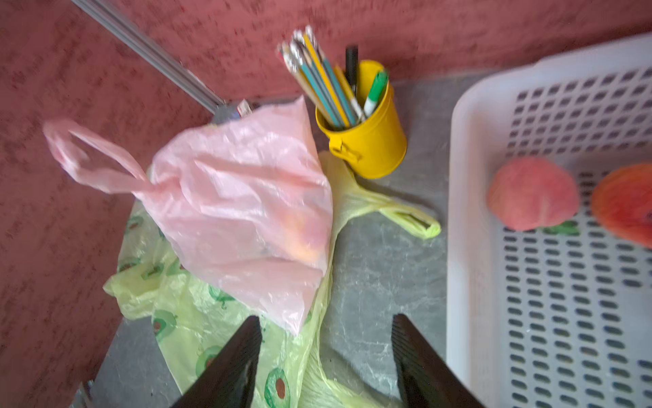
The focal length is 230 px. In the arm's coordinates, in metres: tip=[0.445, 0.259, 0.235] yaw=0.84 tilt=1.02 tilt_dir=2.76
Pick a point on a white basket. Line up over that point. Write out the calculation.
White basket: pixel (548, 335)
Spot straight below the gripper: (414, 326)
Error right in the image ≈ 0.116 m
Error up in the image ≈ -0.005 m
Image right, in the arm's axes = (cos(yaw), sin(yaw)) = (cos(0.84), sin(0.84)) = (0.667, 0.745)
Image up, in the arm's axes = (-sin(yaw), cos(yaw)) = (-0.745, 0.667)
Move = error right · image right + error up · image up = 0.116 · (0.667, 0.745) + (-0.005) · (-0.745, 0.667) = (0.081, 0.083) m
New position = tip + move = (0.445, 0.259) + (0.081, 0.083) = (0.526, 0.342) m
Length of the move = √(0.081² + 0.083²) = 0.116 m
Already lined up (within 0.02 m)? 0.116 ≥ 0.02, so no
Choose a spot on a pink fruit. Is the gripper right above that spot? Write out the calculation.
Pink fruit: pixel (533, 197)
Spot straight below the gripper: (414, 326)
Error right in the image ≈ 0.125 m
Error up in the image ≈ 0.093 m
Image right, in the arm's axes = (cos(yaw), sin(yaw)) = (cos(0.84), sin(0.84)) = (0.667, 0.745)
Image up, in the arm's axes = (-sin(yaw), cos(yaw)) = (-0.745, 0.667)
Move = error right · image right + error up · image up = 0.125 · (0.667, 0.745) + 0.093 · (-0.745, 0.667) = (0.014, 0.155) m
New position = tip + move = (0.445, 0.259) + (0.014, 0.155) = (0.459, 0.414) m
Length of the move = √(0.014² + 0.155²) = 0.156 m
Lined up (within 0.02 m)? 0.156 ≥ 0.02, so no
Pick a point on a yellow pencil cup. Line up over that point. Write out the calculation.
Yellow pencil cup: pixel (372, 145)
Spot straight below the gripper: (414, 326)
Error right in the image ≈ -0.003 m
Error up in the image ≈ 0.185 m
Image right, in the arm's axes = (cos(yaw), sin(yaw)) = (cos(0.84), sin(0.84)) = (0.667, 0.745)
Image up, in the arm's axes = (-sin(yaw), cos(yaw)) = (-0.745, 0.667)
Move = error right · image right + error up · image up = -0.003 · (0.667, 0.745) + 0.185 · (-0.745, 0.667) = (-0.140, 0.121) m
New position = tip + move = (0.445, 0.259) + (-0.140, 0.121) = (0.305, 0.380) m
Length of the move = √((-0.140)² + 0.121²) = 0.185 m
Already lined up (within 0.02 m)? 0.185 ≥ 0.02, so no
